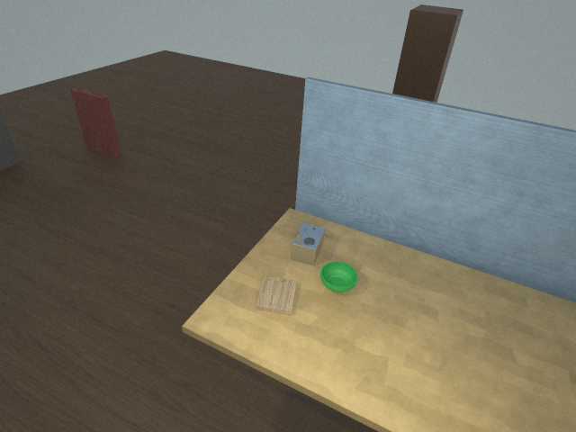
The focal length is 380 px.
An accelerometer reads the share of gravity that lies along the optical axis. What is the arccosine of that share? 54°
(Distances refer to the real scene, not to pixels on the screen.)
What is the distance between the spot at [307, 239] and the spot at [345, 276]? 16.9 cm
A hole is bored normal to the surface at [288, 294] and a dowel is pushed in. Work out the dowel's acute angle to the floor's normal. 1°
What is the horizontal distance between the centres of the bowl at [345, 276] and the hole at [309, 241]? 14.5 cm
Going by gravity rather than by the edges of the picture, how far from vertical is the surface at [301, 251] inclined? 1°
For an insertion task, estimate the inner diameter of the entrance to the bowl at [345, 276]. 10.3 cm
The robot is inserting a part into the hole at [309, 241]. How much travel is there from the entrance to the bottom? 2.8 cm
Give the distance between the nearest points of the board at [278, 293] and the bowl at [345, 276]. 7.1 cm
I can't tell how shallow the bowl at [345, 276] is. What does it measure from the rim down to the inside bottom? 3.9 cm
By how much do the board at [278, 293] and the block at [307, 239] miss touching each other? 10.0 cm
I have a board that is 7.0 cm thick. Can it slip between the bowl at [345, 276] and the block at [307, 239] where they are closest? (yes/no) no
